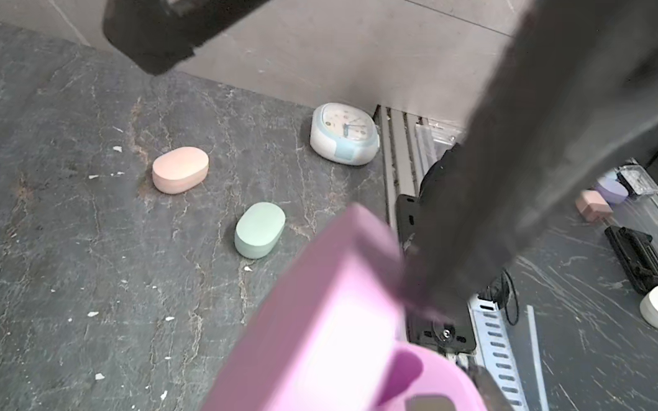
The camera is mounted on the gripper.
**Question:** What's the camera depth reading for the peach-pink case located at (179, 170)? In m, please.
**Answer:** Approximately 0.465 meters.

**Question:** Where along the depth axis is the mint green case located at (259, 229), counting from the camera? In m, please.
**Answer:** Approximately 0.435 meters.

**Question:** Let me check the distance from the mint green case located at (259, 229) to the peach-pink case located at (179, 170). In m, please.
**Answer:** Approximately 0.110 meters.

**Question:** Please give distance of the point at (56, 237) from the point at (430, 57). In m, please.
**Answer:** Approximately 0.534 meters.

**Question:** what depth is the point at (340, 171) at
In m, please.
**Answer:** Approximately 0.568 meters.

**Question:** Is the point at (12, 345) in excess of 0.6 meters from the lens? Yes or no?
**Answer:** No.

**Question:** Report the depth value at the point at (207, 360). In m, please.
**Answer:** Approximately 0.365 meters.

**Question:** depth of the point at (430, 57)
In m, please.
**Answer:** Approximately 0.645 meters.

